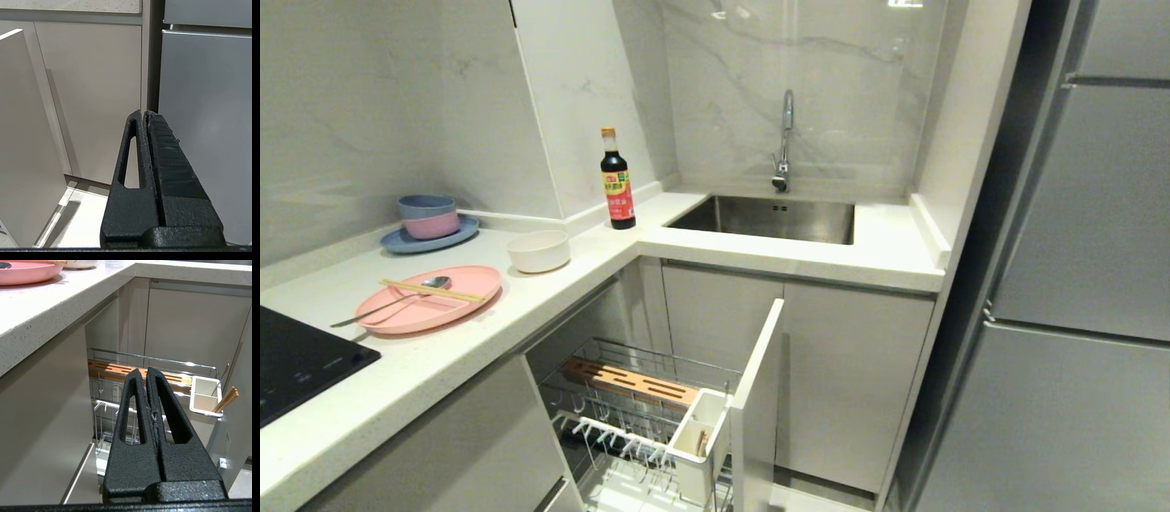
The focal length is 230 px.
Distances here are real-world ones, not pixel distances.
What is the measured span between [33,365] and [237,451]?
20.65 inches

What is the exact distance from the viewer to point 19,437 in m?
0.307

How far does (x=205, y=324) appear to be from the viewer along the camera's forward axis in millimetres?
750

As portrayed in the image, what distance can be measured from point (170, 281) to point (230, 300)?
7.62 inches

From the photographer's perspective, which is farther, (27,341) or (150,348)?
(150,348)

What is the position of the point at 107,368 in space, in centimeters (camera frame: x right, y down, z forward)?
(-5.9, -5.6, 71.1)

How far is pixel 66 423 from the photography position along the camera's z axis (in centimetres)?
45.1

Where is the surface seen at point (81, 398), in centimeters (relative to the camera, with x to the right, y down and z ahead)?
(-10.0, 2.8, 50.7)

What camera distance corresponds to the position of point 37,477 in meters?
0.370

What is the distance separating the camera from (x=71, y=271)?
0.499 m

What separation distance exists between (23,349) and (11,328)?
0.029 metres

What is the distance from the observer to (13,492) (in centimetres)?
31.3

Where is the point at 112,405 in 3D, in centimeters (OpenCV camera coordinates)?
(-4.3, 6.0, 70.4)

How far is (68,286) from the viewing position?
0.385 meters

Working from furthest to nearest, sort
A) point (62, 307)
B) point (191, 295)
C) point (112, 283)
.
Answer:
point (191, 295) > point (112, 283) > point (62, 307)

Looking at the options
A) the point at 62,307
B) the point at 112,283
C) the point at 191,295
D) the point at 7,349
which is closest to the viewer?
the point at 7,349

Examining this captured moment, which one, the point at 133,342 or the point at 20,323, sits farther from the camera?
the point at 133,342

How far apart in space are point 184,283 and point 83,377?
1.490 ft

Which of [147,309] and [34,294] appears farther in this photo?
[147,309]

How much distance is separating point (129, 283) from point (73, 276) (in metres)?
0.311

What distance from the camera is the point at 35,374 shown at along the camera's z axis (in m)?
0.322

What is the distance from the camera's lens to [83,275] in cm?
47.2

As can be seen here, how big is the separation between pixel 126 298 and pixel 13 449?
600 millimetres
